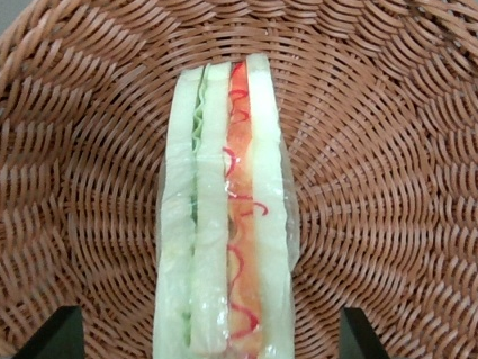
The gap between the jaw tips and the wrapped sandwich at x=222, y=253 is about 2.5 cm.
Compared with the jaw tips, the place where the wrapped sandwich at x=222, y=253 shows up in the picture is higher.
